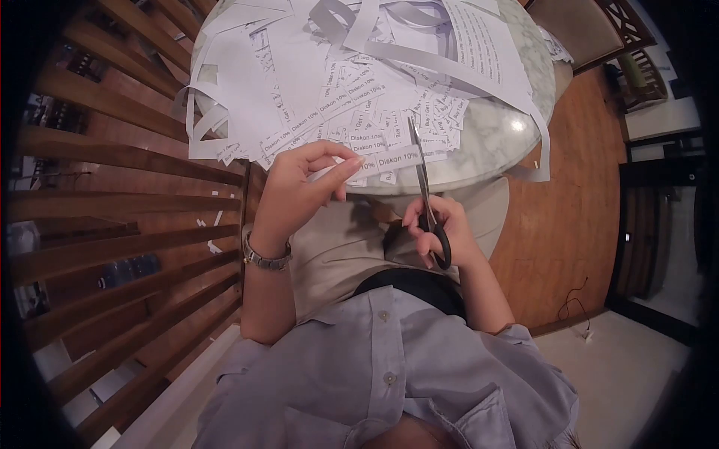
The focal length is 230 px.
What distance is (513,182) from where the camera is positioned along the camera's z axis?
0.953m

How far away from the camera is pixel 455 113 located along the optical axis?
0.812 ft

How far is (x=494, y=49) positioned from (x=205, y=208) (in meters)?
1.360

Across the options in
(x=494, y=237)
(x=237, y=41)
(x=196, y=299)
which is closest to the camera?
(x=237, y=41)

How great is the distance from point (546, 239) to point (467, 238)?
1206 mm

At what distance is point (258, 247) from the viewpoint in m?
0.188

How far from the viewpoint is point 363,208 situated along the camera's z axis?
41.3 cm

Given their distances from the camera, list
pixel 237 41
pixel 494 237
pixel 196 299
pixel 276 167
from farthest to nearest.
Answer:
pixel 196 299 > pixel 494 237 > pixel 237 41 > pixel 276 167

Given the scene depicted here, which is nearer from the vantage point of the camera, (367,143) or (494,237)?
(367,143)

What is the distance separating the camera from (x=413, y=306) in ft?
0.909

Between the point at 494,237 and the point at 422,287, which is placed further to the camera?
the point at 494,237

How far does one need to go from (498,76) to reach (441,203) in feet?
0.682

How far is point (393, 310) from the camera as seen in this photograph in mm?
244

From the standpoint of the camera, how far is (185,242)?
55.4cm

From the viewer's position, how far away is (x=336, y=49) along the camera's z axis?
0.236m

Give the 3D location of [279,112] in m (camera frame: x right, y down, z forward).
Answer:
(-0.100, -0.133, 0.244)

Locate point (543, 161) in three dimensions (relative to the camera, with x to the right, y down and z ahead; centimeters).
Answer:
(31.1, -10.4, 29.0)

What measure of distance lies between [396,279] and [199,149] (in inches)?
13.50

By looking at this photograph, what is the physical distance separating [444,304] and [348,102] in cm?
30.3

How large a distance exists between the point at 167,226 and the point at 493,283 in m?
1.557

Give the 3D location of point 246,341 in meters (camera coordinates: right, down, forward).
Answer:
(-0.139, 0.146, 0.229)

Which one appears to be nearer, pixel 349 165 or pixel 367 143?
pixel 349 165

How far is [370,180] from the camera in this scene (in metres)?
0.254
